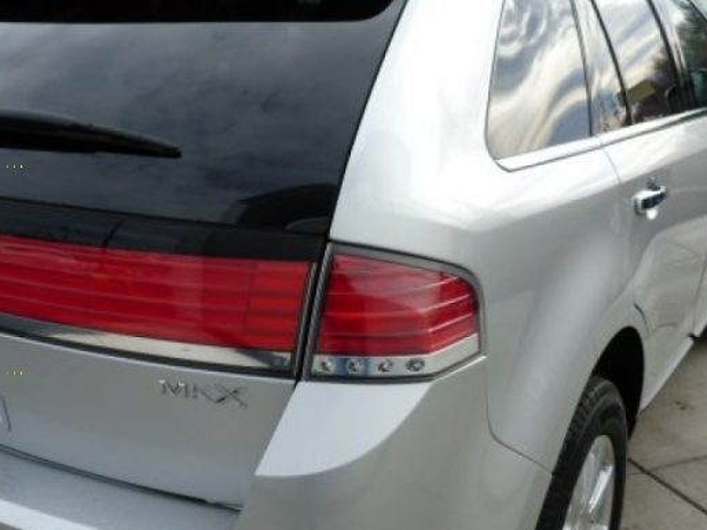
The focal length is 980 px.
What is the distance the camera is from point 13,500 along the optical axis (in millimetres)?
1753

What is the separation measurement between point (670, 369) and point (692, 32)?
48.5 inches

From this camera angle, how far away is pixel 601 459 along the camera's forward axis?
94.1 inches

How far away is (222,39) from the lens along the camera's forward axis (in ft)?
6.27

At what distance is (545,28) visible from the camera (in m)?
2.28

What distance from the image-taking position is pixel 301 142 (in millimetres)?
1686

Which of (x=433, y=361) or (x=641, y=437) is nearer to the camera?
(x=433, y=361)

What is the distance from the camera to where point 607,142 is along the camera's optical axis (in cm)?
241

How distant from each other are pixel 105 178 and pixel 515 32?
933 mm

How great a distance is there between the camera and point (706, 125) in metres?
3.25

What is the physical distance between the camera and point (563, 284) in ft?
6.52

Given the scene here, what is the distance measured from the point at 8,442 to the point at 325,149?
858mm

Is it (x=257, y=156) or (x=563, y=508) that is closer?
(x=257, y=156)

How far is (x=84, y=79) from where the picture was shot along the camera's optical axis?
6.25 ft

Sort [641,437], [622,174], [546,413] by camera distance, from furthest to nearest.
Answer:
[641,437]
[622,174]
[546,413]

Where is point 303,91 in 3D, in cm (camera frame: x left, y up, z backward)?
(9, 31, -176)

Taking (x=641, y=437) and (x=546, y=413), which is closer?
(x=546, y=413)

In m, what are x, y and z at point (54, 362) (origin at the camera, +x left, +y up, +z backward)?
(0.55, -0.18, -1.76)

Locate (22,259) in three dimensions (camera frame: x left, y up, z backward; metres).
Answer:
(0.60, 0.01, -1.76)

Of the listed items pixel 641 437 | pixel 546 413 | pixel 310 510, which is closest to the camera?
pixel 310 510

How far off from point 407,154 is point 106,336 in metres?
0.61

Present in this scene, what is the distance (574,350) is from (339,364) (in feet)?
2.02

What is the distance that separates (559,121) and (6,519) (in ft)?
4.65
